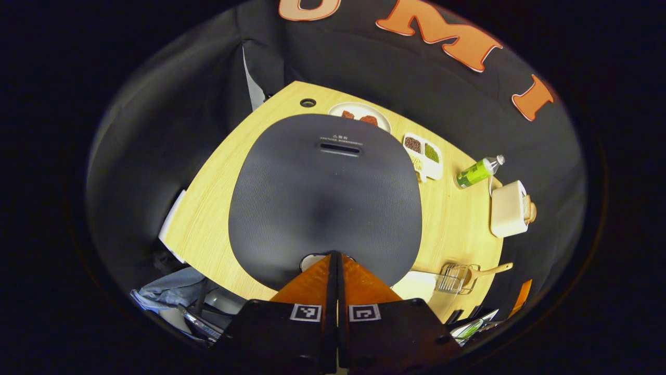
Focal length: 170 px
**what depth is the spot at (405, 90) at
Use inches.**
Around 18.5 in.

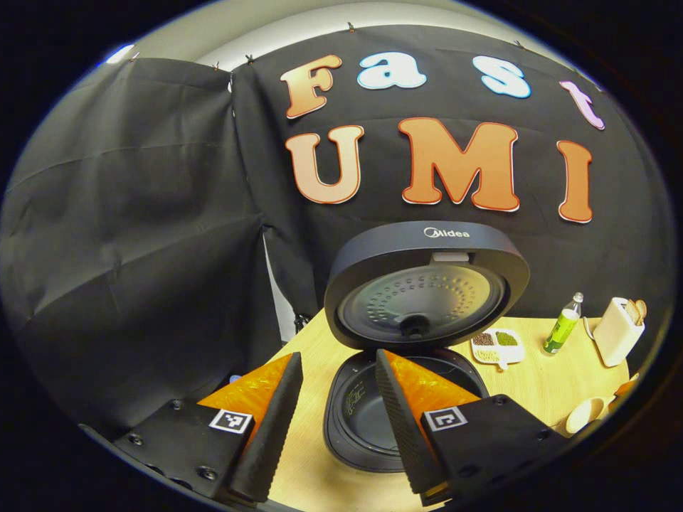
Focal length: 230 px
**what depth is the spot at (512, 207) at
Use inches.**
Around 20.2 in.

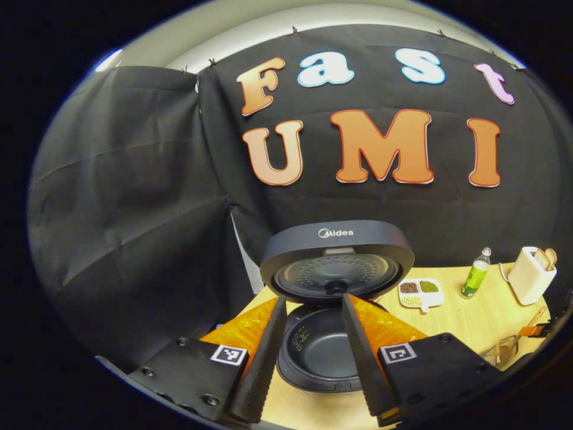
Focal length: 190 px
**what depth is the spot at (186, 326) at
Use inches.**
Around 29.8 in.

